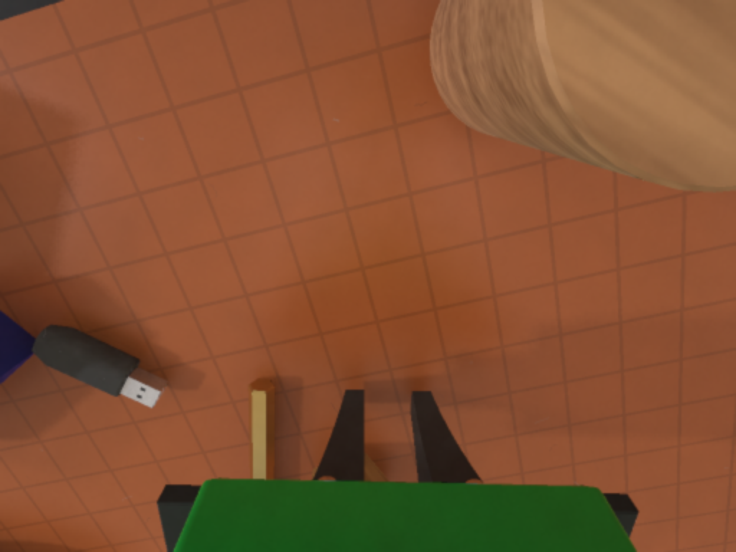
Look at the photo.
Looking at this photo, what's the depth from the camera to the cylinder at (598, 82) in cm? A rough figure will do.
4 centimeters.
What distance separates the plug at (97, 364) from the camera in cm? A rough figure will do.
14 centimeters.
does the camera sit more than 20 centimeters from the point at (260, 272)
No.
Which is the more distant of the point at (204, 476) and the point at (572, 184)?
The point at (204, 476).
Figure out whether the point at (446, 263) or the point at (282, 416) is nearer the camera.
The point at (446, 263).
